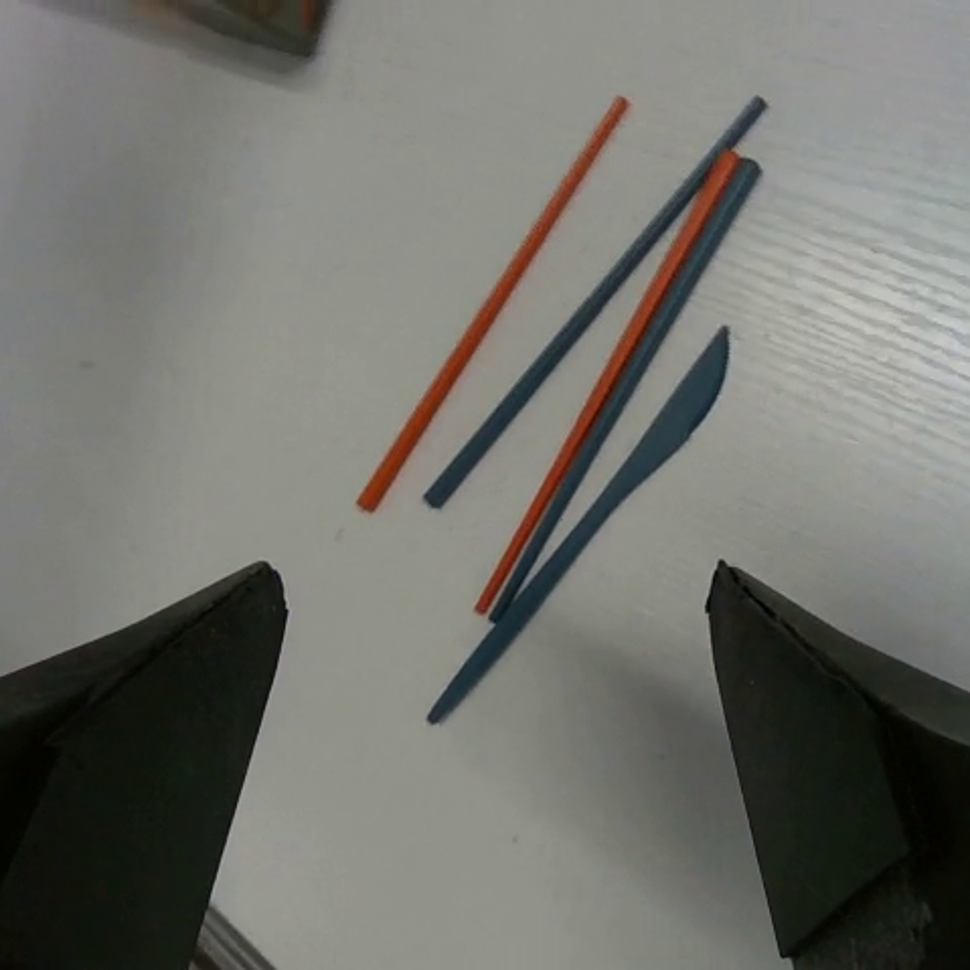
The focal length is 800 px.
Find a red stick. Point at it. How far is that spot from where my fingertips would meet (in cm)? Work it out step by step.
Where the fingertips would meet: at (495, 586), depth ≈ 14.9 cm
Red stick: at (462, 353), depth ≈ 31.1 cm
Forward = object depth - fingertip depth = 31.1 - 14.9 = 16.2 cm
Right of the fingertips ≈ -2.0 cm
Down from the fingertips ≈ -7.3 cm
Total distance = √(forward² + right² + down²) = √(16.2² + (-2.0)² + (-7.3)²) = 17.9 cm
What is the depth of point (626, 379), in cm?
27.9
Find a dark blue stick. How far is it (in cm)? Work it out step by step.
Position in the image: (450, 480)
Edges: (429, 504), (762, 101)
Span in pixels = √((762 - 429)² + (504 - 101)²) = 523 px
Actual span ≈ 18.6 cm
Distance = focal length · actual span / span in pixels = 800 · 18.6 / 523 = 28.5 cm
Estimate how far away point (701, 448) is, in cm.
27.0
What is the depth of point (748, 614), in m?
0.126
